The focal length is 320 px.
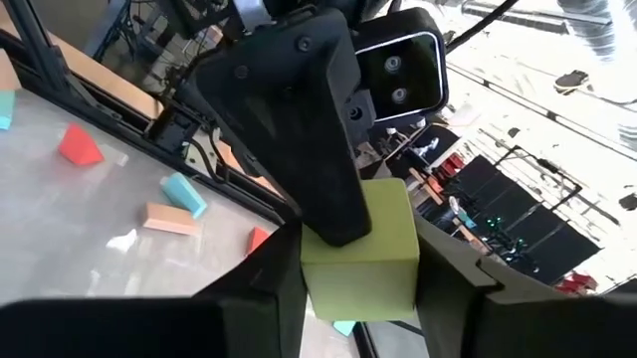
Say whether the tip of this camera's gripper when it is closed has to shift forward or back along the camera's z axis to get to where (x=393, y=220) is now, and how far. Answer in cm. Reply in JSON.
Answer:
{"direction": "back", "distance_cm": 1.9}

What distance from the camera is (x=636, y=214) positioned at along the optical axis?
3.023m

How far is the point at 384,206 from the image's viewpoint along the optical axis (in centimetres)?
9.4

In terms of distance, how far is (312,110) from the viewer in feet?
0.348

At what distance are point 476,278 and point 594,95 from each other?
4216 millimetres

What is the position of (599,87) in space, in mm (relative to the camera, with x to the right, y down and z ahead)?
(2628, -840, 2982)

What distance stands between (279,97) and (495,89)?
14.587ft

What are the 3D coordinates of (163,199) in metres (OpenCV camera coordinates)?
(-0.202, 0.029, 0.425)

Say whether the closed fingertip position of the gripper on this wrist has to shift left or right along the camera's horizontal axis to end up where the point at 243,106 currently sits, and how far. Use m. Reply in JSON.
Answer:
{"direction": "left", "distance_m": 0.037}

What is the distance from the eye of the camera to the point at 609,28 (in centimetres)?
248.9

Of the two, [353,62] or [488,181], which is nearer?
[353,62]

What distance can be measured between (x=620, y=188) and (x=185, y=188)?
4.186m

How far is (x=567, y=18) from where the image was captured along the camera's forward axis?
8.530ft

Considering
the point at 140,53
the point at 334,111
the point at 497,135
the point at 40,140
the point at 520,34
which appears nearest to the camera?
the point at 334,111

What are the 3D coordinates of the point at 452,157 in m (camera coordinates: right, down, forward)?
(1.569, -0.229, 3.750)

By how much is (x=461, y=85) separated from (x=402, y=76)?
444.4 centimetres

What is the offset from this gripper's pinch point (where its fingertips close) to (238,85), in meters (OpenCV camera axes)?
(-0.038, -0.051, 0.005)

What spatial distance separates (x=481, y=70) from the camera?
3926 millimetres

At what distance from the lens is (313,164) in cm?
9.6

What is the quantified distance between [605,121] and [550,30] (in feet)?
3.473

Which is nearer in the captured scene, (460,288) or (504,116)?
(460,288)

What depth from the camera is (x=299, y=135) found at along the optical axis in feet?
0.336

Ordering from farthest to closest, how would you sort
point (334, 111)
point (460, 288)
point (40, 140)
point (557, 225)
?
point (557, 225) > point (40, 140) > point (334, 111) > point (460, 288)

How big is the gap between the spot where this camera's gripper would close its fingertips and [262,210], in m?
0.471

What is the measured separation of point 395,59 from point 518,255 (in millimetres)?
3210

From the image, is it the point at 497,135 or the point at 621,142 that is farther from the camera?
the point at 497,135

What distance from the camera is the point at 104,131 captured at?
43.7cm
